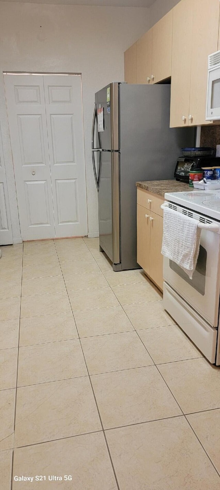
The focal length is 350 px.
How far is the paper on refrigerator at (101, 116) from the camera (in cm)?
335.7
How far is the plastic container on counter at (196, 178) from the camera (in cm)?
257.2
